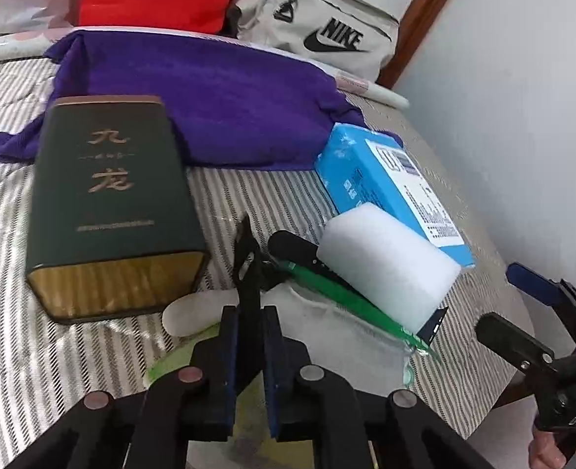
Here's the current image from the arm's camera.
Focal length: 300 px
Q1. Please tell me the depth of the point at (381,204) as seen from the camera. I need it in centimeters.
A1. 22.4 centimeters.

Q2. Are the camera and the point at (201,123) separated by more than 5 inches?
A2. Yep.

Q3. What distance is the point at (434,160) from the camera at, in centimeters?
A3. 52.0 centimeters.

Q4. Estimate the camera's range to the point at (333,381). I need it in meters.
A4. 0.073 meters.

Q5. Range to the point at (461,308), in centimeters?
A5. 28.5 centimeters.

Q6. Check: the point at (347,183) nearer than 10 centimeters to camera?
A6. Nope.

